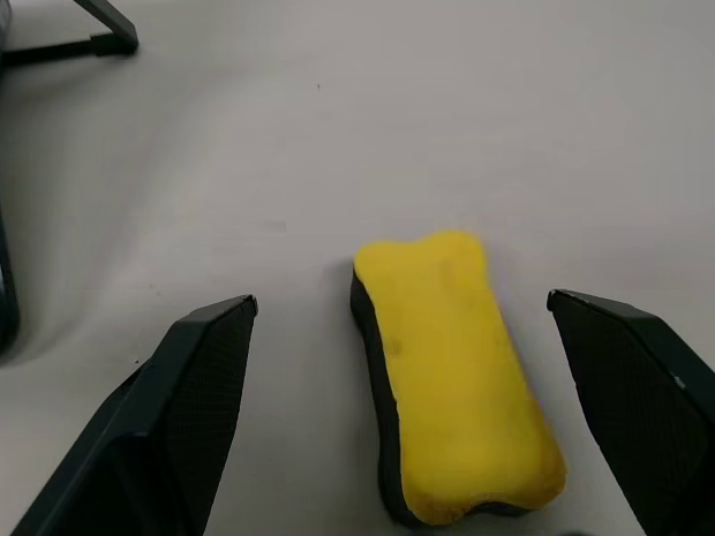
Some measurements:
Find the depth of the spot at x=231, y=428.
A. 8.6 centimeters B. 4.9 centimeters C. 2.8 centimeters
A
What's the depth of the spot at x=324, y=423 in this frame?
A. 29.1 centimeters B. 6.9 centimeters C. 11.2 centimeters D. 18.0 centimeters
C
What's the depth of the spot at x=559, y=292 in this frame?
A. 9.8 centimeters B. 17.1 centimeters
A
